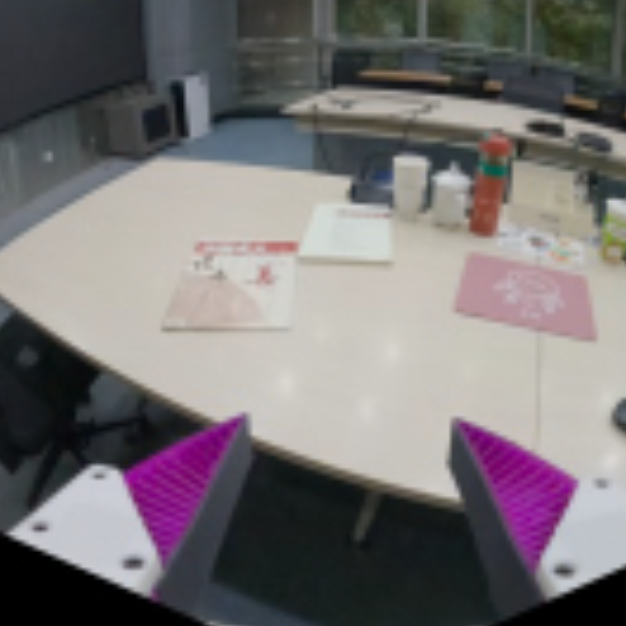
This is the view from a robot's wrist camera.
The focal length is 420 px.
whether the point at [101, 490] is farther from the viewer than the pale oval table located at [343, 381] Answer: No.
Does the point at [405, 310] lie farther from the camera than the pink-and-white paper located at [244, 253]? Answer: No.
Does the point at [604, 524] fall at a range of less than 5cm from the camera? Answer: No.
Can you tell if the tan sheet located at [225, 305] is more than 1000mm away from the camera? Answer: No.
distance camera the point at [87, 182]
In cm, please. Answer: 366.4cm.
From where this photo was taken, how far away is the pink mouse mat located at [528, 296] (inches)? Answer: 26.8in.
